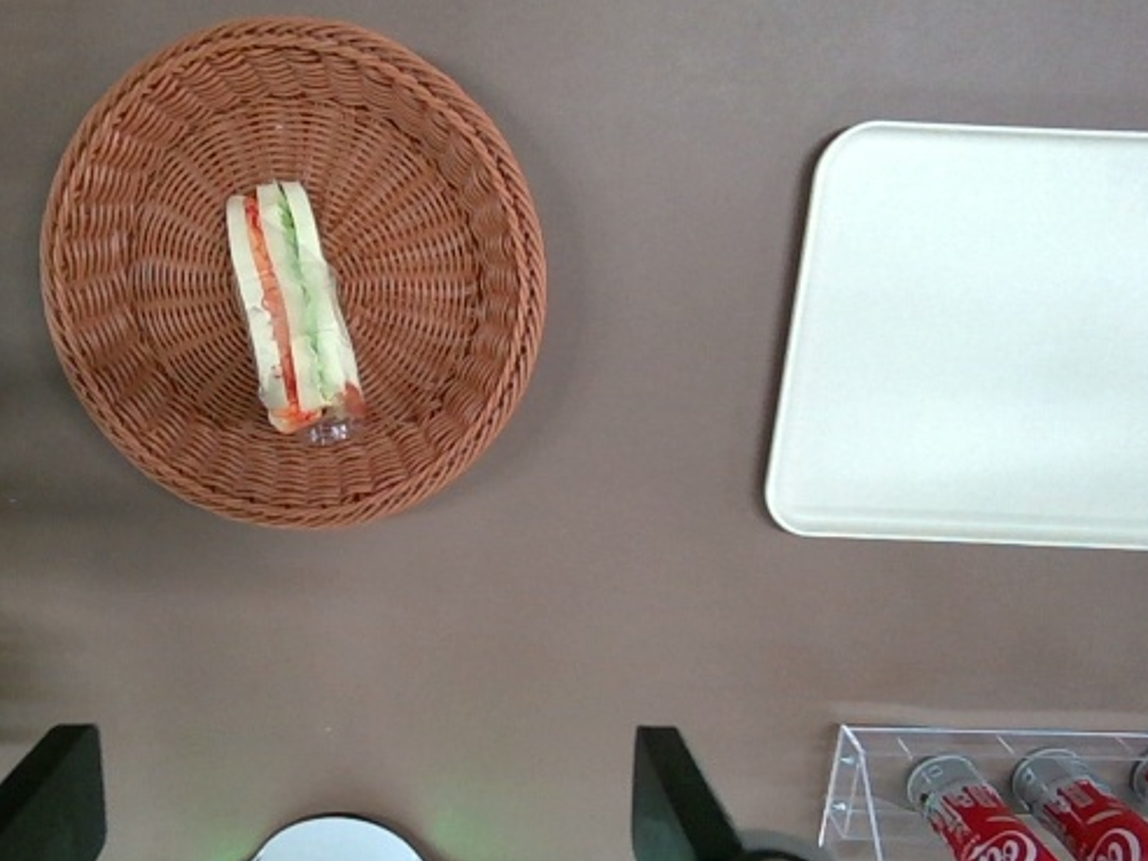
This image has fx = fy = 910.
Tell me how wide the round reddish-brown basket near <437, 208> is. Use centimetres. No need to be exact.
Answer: Just about 29 centimetres.
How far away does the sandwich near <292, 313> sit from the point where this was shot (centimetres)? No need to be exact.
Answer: I'd say 49 centimetres.
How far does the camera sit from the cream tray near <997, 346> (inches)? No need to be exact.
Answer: I'd say 23 inches.
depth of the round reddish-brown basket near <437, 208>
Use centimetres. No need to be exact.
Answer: About 55 centimetres from the camera.
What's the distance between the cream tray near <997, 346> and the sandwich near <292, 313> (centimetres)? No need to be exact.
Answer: Somewhere around 45 centimetres.
